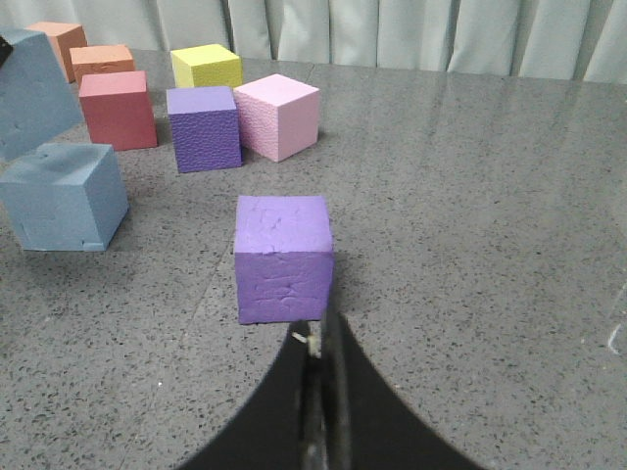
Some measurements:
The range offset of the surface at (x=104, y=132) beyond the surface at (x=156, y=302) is 15.3 cm.
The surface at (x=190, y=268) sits 34.9 cm from the camera.
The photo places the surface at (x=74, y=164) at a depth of 34.7 cm.
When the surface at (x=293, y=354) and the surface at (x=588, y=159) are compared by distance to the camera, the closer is the surface at (x=293, y=354).
